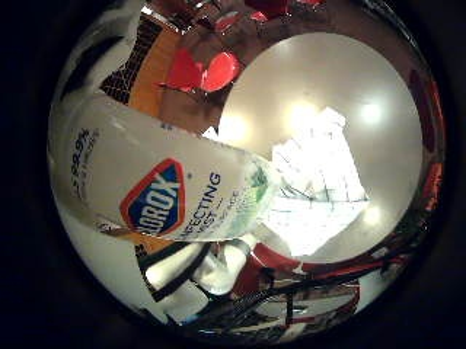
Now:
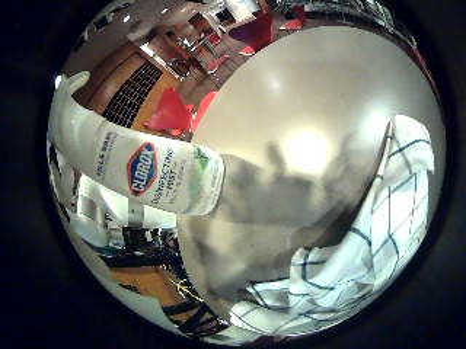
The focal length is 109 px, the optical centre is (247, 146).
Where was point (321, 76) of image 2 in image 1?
[302, 78]
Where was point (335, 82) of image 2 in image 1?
[308, 84]
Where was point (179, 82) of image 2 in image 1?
[180, 35]
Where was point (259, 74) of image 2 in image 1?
[271, 67]
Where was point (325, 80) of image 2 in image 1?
[303, 82]
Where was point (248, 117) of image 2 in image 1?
[262, 92]
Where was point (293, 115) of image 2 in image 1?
[282, 97]
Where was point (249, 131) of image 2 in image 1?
[263, 100]
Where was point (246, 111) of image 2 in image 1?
[262, 89]
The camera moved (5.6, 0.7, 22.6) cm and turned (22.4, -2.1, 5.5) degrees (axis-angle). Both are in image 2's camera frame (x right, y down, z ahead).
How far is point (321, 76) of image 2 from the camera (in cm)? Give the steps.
Same point in image 1: (302, 78)
Lens distortion: too large to triangulate
Estimated depth ≈ 14.2 cm
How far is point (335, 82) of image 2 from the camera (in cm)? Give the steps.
Same point in image 1: (308, 84)
Lens distortion: too large to triangulate
Estimated depth ≈ 12.5 cm
